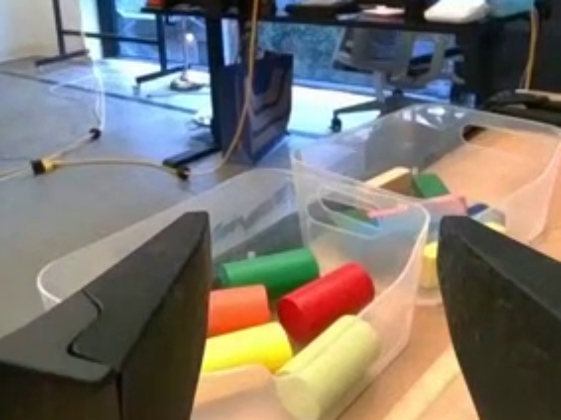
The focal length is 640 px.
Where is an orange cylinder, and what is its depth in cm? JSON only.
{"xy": [238, 304], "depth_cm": 37.8}
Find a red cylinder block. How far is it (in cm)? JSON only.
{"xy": [336, 296], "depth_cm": 38.7}
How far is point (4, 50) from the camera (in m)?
4.813
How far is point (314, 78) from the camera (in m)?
3.695
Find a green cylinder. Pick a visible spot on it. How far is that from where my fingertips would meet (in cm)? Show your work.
Where the fingertips would meet: at (310, 248), depth ≈ 11.0 cm
Green cylinder: at (282, 270), depth ≈ 41.1 cm
Ahead = object depth - fingertip depth = 41.1 - 11.0 = 30.1 cm
Right of the fingertips ≈ 1.0 cm
Down from the fingertips ≈ 6.7 cm
Straight-line distance = √(ahead² + right² + down²) = √(30.1² + 1.0² + 6.7²) = 30.9 cm
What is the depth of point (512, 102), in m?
0.818
